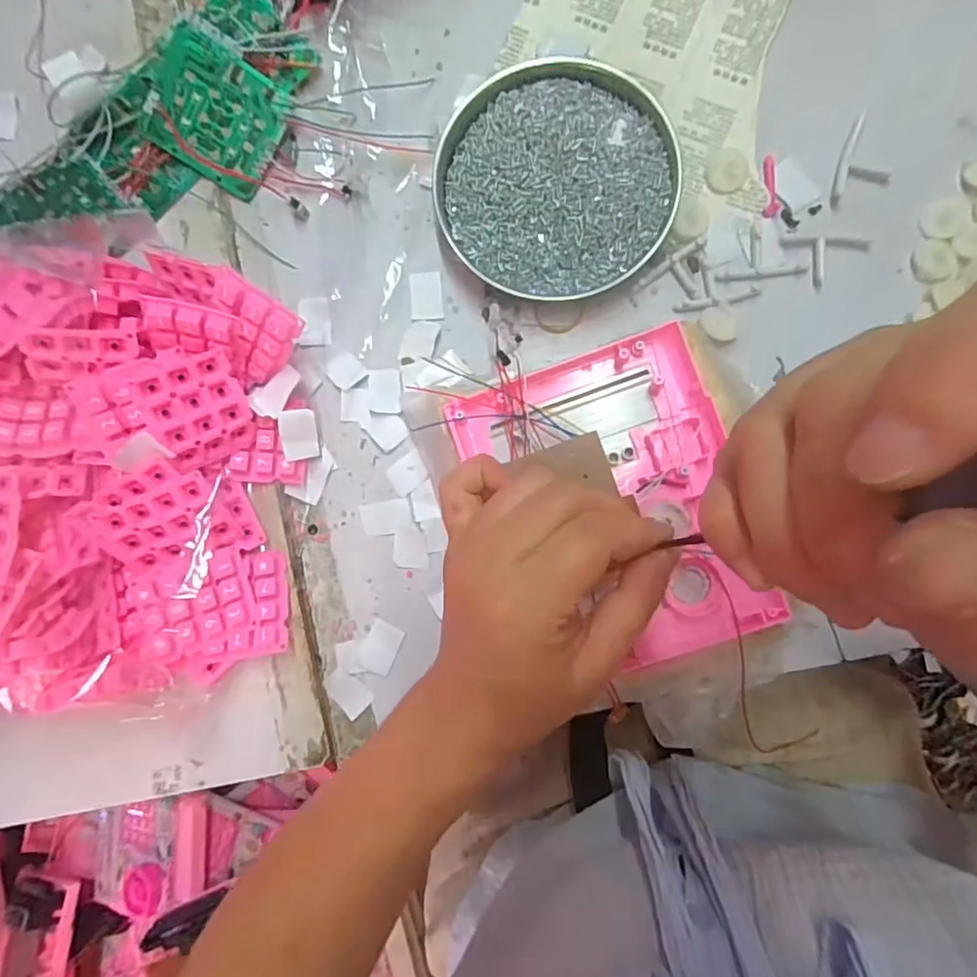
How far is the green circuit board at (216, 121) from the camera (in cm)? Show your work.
Edge pixels: (158, 62), (279, 144)
Actual size ≈ 8.9 cm
Size in pixels = √((279 − 158)² + (144 − 62)²) = 146 px
Focal length ≈ 580 px
Distance = focal length × actual size / size in pixels = 580 × 8.9 / 146 = 35.4 cm
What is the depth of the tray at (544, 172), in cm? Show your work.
Edge pixels: (431, 180), (681, 178)
Actual size ≈ 14.7 cm
Size in pixels = √((681 − 431)² + (180 − 178)²) = 250 px
Distance = focal length × actual size / size in pixels = 580 × 14.7 / 250 = 34.1 cm
